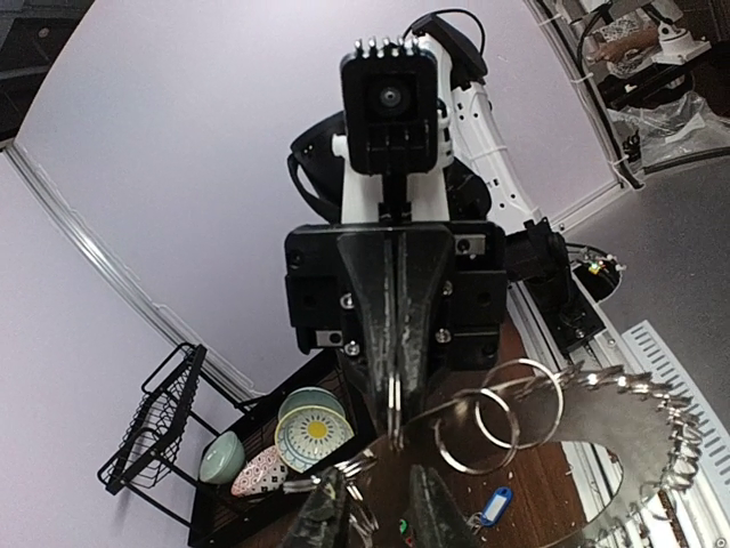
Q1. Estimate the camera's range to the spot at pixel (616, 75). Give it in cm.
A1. 95.2 cm.

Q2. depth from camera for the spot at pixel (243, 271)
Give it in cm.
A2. 78.4 cm.

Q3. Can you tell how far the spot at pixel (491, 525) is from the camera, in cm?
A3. 34.4 cm.

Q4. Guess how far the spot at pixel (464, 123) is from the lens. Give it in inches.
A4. 16.9 in.

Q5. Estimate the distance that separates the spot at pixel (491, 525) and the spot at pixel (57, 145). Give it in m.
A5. 1.065 m.

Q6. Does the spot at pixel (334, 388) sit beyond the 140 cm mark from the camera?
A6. Nope.

